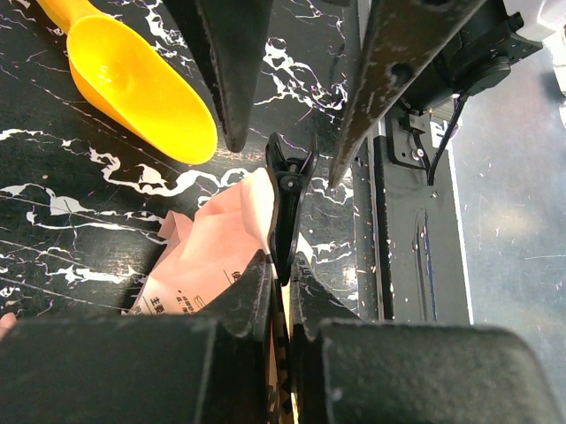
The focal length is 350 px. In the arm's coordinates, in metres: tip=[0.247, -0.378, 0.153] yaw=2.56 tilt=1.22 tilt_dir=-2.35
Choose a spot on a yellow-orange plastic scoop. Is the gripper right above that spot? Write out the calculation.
Yellow-orange plastic scoop: pixel (142, 84)
Going straight down, the gripper lands at: (198, 286)
Offset right in the image ≈ -0.062 m
Offset up in the image ≈ 0.144 m
Image right, in the arm's axes = (cos(yaw), sin(yaw)) = (cos(2.56), sin(2.56)) = (-0.836, 0.549)
Image up, in the arm's axes = (-sin(yaw), cos(yaw)) = (-0.549, -0.836)
Move = offset right × image right + offset up × image up = -0.062 × (-0.836, 0.549) + 0.144 × (-0.549, -0.836) = (-0.027, -0.154) m
Target = tip + move = (0.247, -0.378) + (-0.027, -0.154) = (0.220, -0.532) m
Length of the move = √((-0.027)² + (-0.154)²) = 0.156 m
Lined up (within 0.02 m)? 0.156 ≥ 0.02, so no
